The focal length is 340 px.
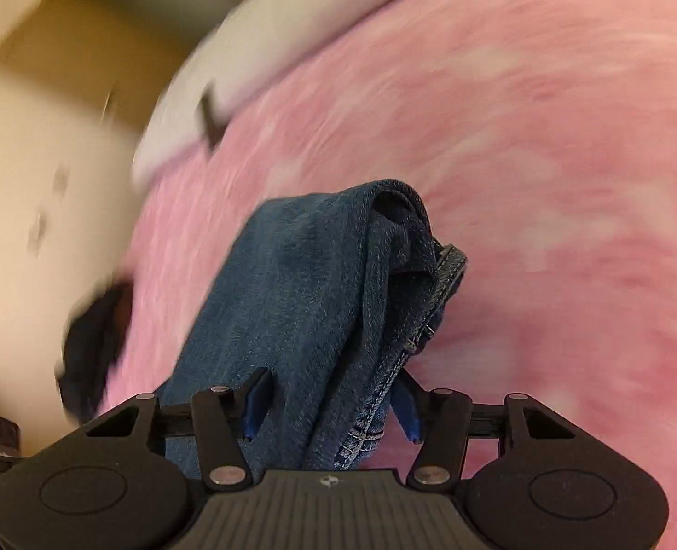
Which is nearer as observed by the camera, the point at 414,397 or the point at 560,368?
the point at 414,397

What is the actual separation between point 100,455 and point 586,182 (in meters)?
0.25

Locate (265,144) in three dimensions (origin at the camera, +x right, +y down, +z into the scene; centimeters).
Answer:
(-12.1, -22.0, 53.7)

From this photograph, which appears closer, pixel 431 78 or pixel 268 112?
pixel 431 78

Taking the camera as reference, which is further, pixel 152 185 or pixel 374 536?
pixel 152 185

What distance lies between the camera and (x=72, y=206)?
1559mm

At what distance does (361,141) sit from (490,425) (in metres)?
0.32

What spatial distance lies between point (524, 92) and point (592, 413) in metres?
0.23

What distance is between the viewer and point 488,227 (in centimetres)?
20.3

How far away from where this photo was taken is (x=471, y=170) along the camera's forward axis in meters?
0.23

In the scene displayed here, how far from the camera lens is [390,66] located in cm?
36.0

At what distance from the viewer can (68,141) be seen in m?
1.52

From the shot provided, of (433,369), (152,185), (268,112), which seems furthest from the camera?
(152,185)

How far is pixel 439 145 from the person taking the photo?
0.26 meters

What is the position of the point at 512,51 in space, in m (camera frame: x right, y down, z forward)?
(0.158, -0.206, 0.233)

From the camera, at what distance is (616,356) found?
4.81 inches

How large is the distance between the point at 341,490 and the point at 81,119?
247.4 centimetres

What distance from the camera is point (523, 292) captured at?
172 millimetres

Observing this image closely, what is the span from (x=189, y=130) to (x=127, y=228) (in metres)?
1.39

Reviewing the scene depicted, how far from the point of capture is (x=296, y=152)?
1.447 ft

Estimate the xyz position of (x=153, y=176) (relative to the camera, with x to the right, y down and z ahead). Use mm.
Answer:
(-606, -336, 985)

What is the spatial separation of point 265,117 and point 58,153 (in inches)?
72.94

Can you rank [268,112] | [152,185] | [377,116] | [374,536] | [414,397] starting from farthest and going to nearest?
[152,185] > [268,112] > [377,116] > [414,397] > [374,536]
